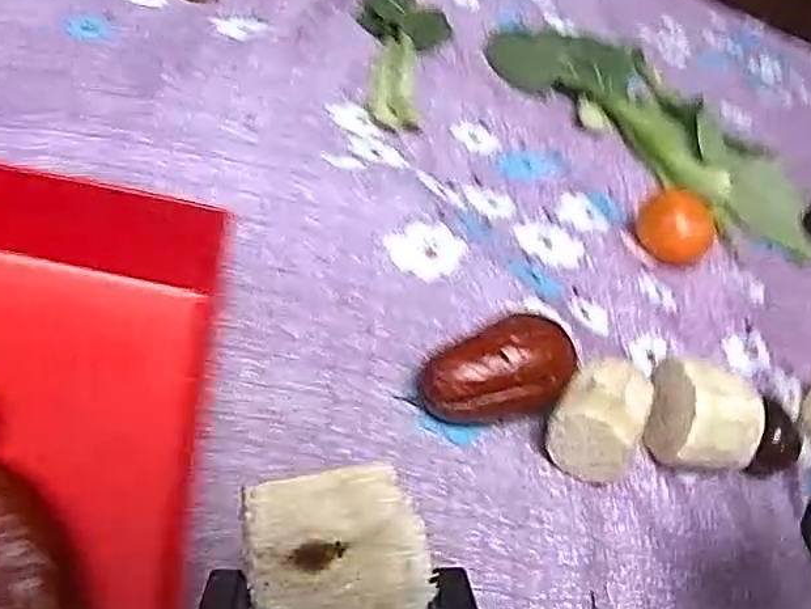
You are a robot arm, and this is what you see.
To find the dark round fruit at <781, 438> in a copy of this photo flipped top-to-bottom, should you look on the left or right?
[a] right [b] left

a

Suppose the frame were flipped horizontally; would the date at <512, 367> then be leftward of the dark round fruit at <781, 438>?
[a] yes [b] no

b

